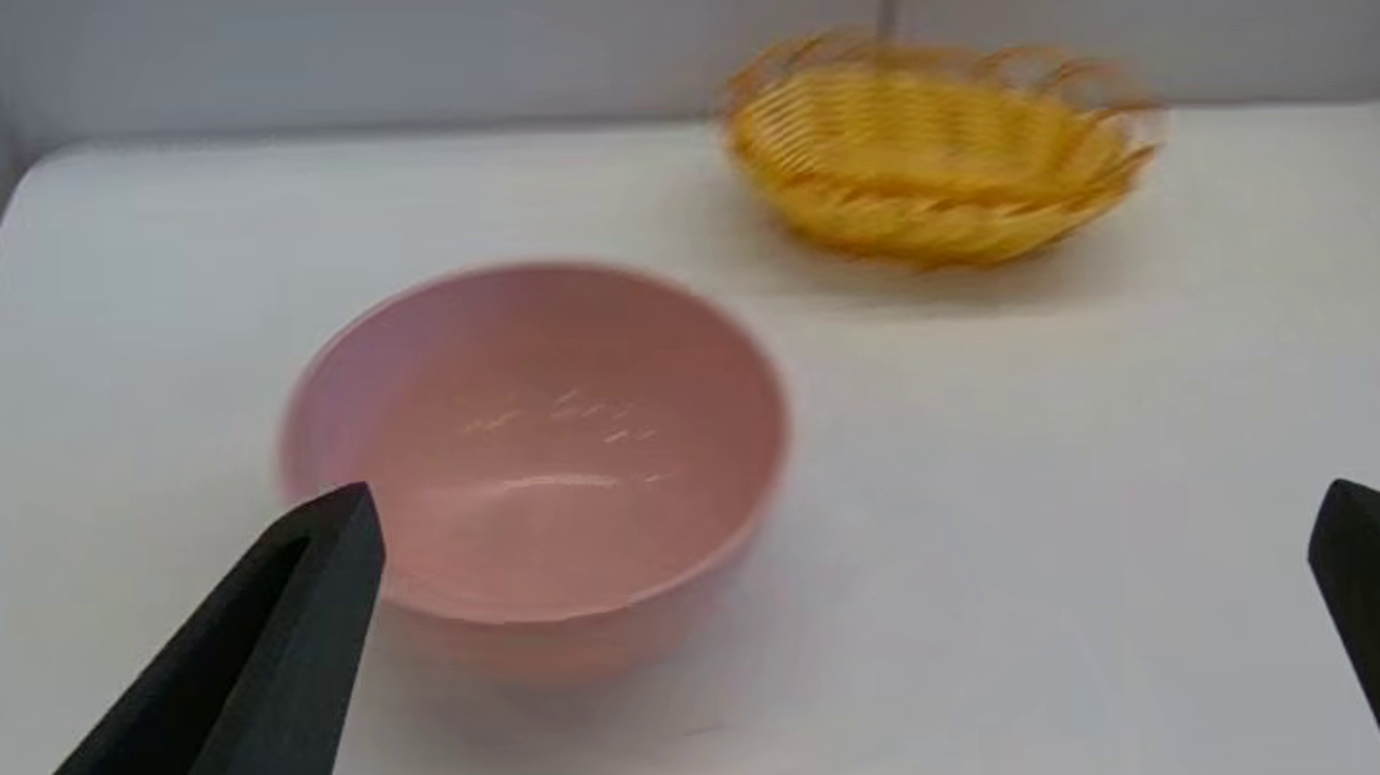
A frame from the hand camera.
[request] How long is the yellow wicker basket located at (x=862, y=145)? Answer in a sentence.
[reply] The estimate for the length of the yellow wicker basket located at (x=862, y=145) is 6.6 inches.
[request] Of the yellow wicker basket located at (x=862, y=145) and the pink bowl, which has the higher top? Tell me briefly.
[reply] The one that's taller is the pink bowl.
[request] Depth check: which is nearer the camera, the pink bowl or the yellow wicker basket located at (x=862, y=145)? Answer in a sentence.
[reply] From the camera's viewpoint, the closer of the pink bowl and the yellow wicker basket located at (x=862, y=145) is the pink bowl.
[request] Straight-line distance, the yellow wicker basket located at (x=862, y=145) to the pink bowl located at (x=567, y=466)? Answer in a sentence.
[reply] The estimated distance from the pink bowl located at (x=567, y=466) to the yellow wicker basket located at (x=862, y=145) is 9.0 inches.
